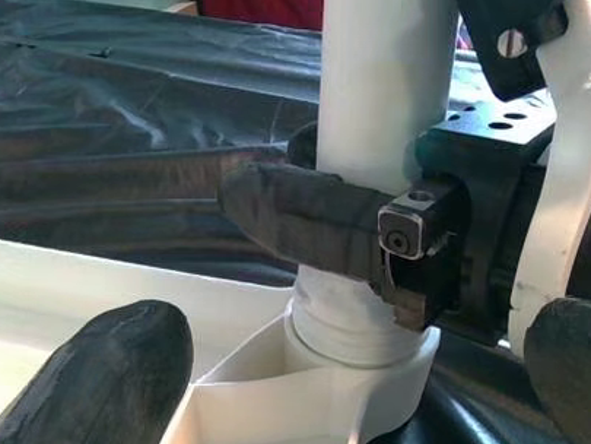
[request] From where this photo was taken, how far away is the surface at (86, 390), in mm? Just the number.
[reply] 69
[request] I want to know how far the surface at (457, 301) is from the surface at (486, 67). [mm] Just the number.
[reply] 51
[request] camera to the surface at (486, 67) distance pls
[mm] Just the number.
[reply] 117
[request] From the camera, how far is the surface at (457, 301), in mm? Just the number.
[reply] 134
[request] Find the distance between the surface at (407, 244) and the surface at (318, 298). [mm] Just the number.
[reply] 54
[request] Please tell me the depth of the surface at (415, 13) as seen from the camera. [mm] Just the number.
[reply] 131
